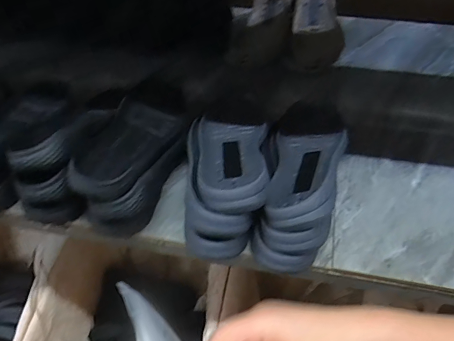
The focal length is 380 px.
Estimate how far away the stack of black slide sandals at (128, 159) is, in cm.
61.6
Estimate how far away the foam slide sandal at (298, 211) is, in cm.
55.6
